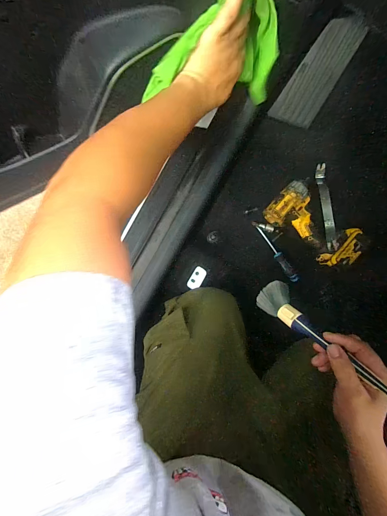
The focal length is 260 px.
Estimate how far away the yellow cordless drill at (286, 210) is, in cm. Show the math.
Opposite edges: (302, 181), (302, 238)
Real size ~ 14.6 cm
Size in pixels = 238 - 181 = 57 px
Depth = focal length * real size / size in pixels = 260 * 14.6 / 57 = 66.6 cm
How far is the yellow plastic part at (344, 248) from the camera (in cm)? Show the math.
Opposite edges: (322, 265), (359, 228)
Real size ~ 12.8 cm
Size in pixels = sqrt((359 - 322)**2 + (265 - 228)**2) = 52 px
Depth = focal length * real size / size in pixels = 260 * 12.8 / 52 = 64.0 cm
